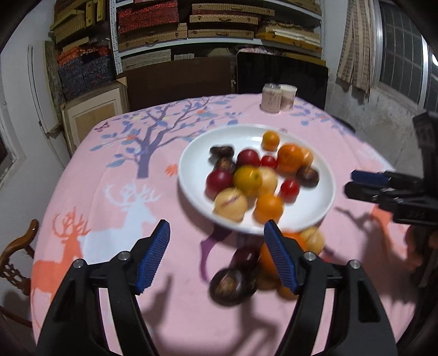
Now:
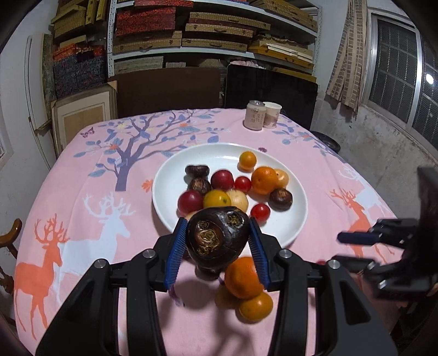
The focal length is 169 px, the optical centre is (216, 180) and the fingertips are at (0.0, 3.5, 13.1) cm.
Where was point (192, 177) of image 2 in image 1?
[217, 158]
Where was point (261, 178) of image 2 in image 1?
[287, 155]
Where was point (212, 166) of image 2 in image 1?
[236, 146]
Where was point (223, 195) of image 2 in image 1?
[254, 171]
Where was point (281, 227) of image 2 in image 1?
[310, 204]
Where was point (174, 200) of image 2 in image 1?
[201, 180]
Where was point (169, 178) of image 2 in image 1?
[194, 160]
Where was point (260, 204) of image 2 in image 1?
[288, 182]
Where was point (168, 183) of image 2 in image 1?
[194, 165]
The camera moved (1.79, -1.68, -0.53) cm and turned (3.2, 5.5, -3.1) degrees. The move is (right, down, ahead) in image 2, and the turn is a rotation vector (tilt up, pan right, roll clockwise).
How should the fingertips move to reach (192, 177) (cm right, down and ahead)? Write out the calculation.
In image 1: (217, 158)
Lens distortion: small
Without the rotation = (217, 158) rotated by (-3.2, -5.5, 3.1) degrees = (202, 167)
Parallax in x = 202 − 192 = 10 px
Pixels from centre = 202 − 216 = -14 px
Depth = (focal length × move right − pixels from centre × move ahead) ÷ parallax = (169 × 1.79 − (-14) × (-0.53)) ÷ 10 = (302.51 − 7.42) ÷ 10 = 295.09 ÷ 10 = 29.5 cm
Right of the camera = (x − centre x) × depth ÷ focal length = (192 − 216) × 29.5 ÷ 169 = -4.2 cm
Down from the camera = (y − centre y) × depth ÷ focal length = (177 − 180) × 29.5 ÷ 169 = -0.5 cm
Offset = (right, down, depth) − fingertips = (-4.2, -0.5, 29.5) − (0.0, 3.5, 13.1) = (-4.2, -4.0, 16.4) cm
Would the fingertips close on that exact spot? no
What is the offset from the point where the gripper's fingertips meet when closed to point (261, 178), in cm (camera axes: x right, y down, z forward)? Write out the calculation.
In image 1: (287, 155)
Lens distortion: small
Without the rotation = (287, 155) rotated by (-3.2, -5.5, 3.1) degrees = (269, 169)
Parallax in y = 169 − 178 = -9 px, too small to triangulate
Depth by eye ≈ 26.4 cm
Right of the camera = (x − centre x) × depth ÷ focal length = (261 − 216) × 26.4 ÷ 169 = 7.0 cm
Down from the camera = (y − centre y) × depth ÷ focal length = (178 − 180) × 26.4 ÷ 169 = -0.3 cm
Offset = (right, down, depth) − fingertips = (7.0, -0.3, 26.4) − (0.0, 3.5, 13.1) = (7.0, -3.8, 13.3) cm
Would the fingertips close on that exact spot? no
